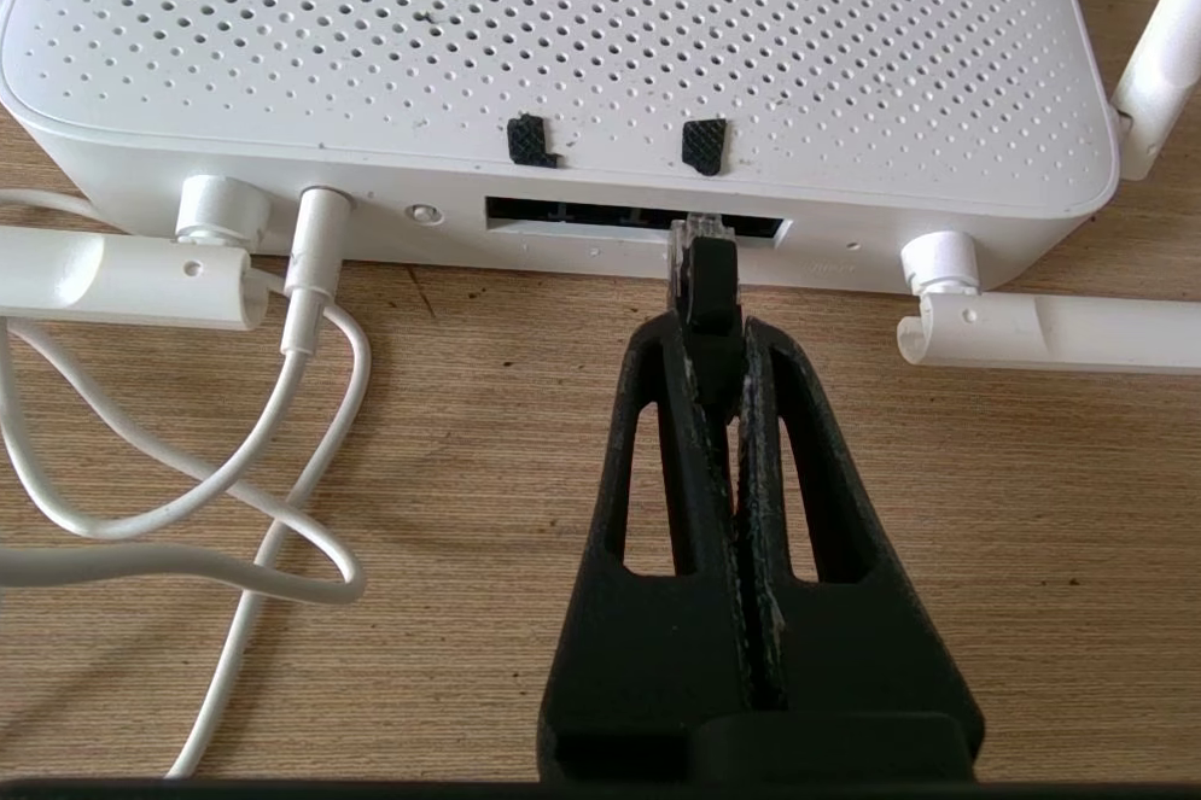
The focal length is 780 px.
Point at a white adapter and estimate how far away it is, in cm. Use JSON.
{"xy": [281, 59], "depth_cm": 12.6}
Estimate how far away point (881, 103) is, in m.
0.140
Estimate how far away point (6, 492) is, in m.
0.130
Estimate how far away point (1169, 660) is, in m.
0.148
